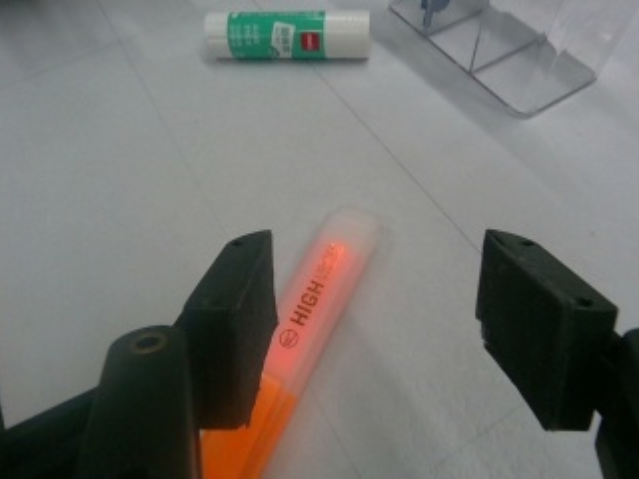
Question: Say which is more distant from the camera: the translucent cap at (310, 322) or the point at (558, 414).
a. the translucent cap at (310, 322)
b. the point at (558, 414)
Answer: a. the translucent cap at (310, 322)

Question: the depth at the point at (336, 228)?
a. 7.8 inches
b. 28.0 inches
c. 14.8 inches
Answer: a. 7.8 inches

Question: Find the depth of the white table at (66, 200).
a. 8.9 inches
b. 13.0 inches
Answer: a. 8.9 inches

Question: the point at (350, 142) further than 5 inches from cam
a. No
b. Yes
Answer: b. Yes

Question: From where this photo was taken, how far away is the point at (240, 438)?
a. 5.8 inches
b. 9.1 inches
Answer: a. 5.8 inches

